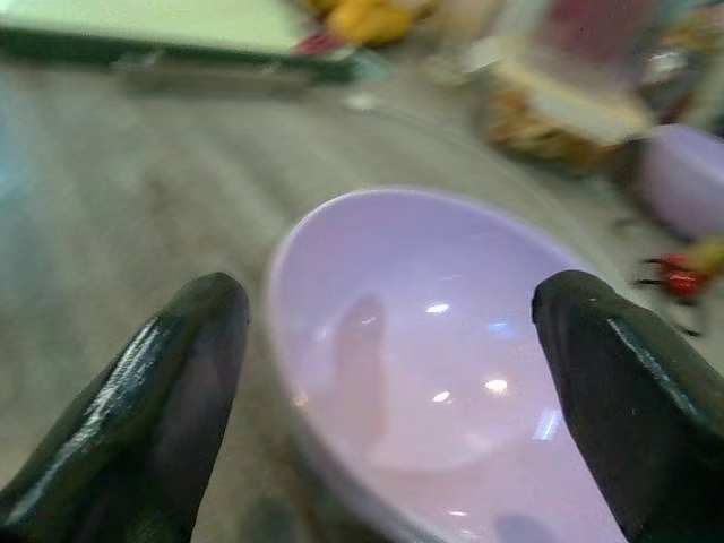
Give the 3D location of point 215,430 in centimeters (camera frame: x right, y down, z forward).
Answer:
(-2.6, 3.0, 8.2)

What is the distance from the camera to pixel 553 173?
397 millimetres

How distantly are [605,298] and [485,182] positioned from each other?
283 millimetres

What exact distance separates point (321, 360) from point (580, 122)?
1.030 feet

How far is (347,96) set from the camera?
1.261 ft

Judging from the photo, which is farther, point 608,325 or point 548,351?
point 548,351

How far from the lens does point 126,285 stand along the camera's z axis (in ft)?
0.62

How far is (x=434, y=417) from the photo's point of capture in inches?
7.02

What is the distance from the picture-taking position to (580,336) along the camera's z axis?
8.2 centimetres

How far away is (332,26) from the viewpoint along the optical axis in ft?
1.48

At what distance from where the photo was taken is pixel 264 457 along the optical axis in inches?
6.06

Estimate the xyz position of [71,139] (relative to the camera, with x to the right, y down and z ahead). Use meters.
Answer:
(-0.154, -0.066, 0.245)

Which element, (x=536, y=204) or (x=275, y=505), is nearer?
(x=275, y=505)

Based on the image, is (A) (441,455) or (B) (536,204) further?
(B) (536,204)

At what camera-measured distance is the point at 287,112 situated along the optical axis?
33.6 centimetres

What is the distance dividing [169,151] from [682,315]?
1.104ft

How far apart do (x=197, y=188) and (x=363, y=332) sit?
12.4 cm
